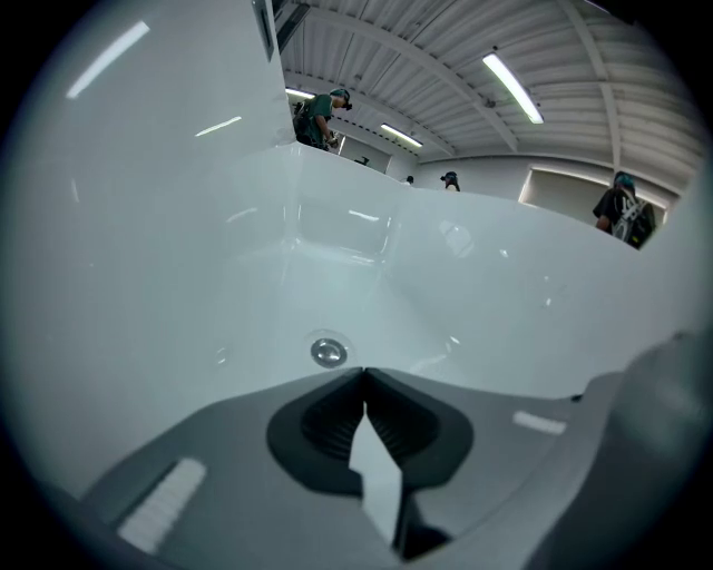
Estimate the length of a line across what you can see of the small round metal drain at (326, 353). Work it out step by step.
True span ≈ 6.5 cm
Endpoints: (311, 353), (347, 353)
Apparent span = 347 - 311 = 36 px
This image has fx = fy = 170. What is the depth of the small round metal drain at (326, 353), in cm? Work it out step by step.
Distance from the camera = focal length · true span / apparent span = 170 · 6.5 / 36 = 30.7 cm
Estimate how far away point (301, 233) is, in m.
0.714
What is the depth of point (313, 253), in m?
0.669
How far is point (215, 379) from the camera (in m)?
0.168
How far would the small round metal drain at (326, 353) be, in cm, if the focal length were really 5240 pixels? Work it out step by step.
Distance from the camera = focal length · true span / apparent span = 5240 · 6.5 / 36 = 946.1 cm
